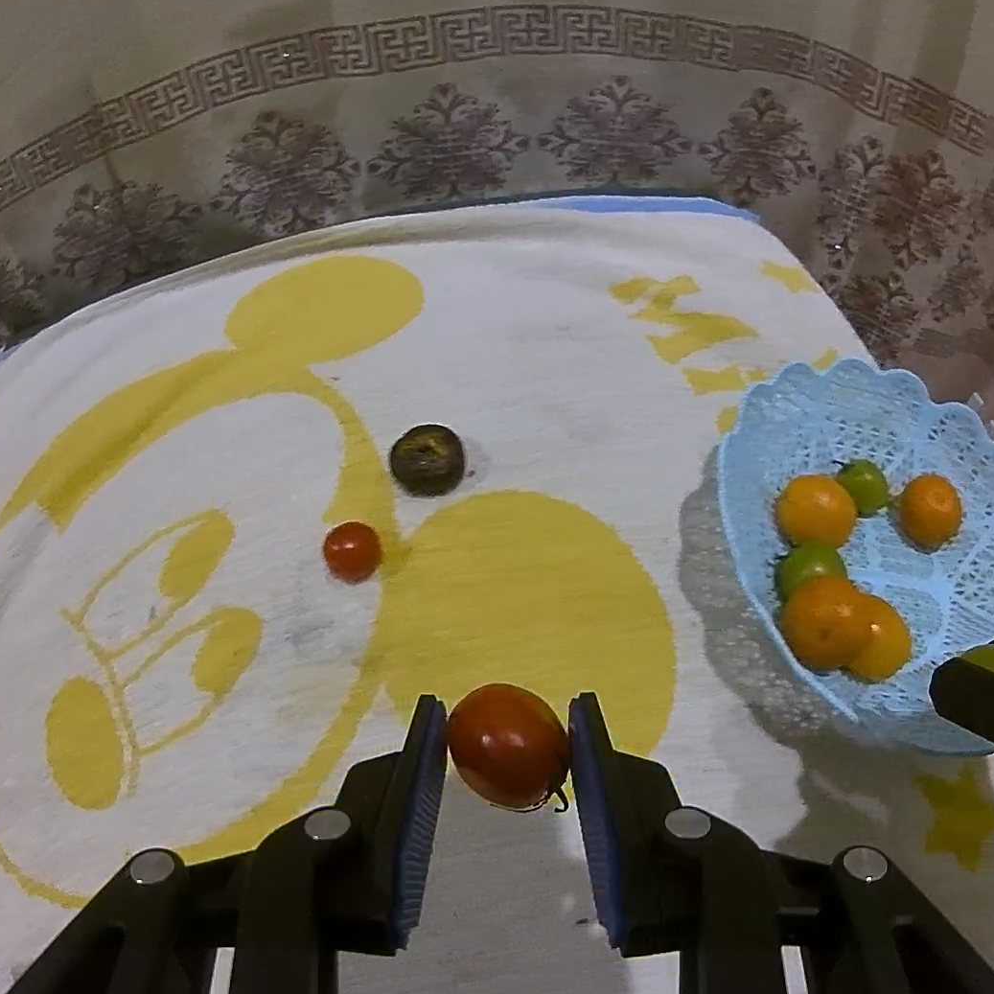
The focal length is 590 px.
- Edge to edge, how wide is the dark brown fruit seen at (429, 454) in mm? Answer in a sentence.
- Side to side, the width of the dark brown fruit seen at (429, 454) is about 39 mm.
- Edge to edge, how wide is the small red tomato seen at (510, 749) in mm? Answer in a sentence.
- The small red tomato seen at (510, 749) is approximately 28 mm in width.
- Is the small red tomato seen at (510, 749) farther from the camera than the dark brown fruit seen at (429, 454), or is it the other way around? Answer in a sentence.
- Depth comparison of the small red tomato seen at (510, 749) and the dark brown fruit seen at (429, 454): the farther is the dark brown fruit.
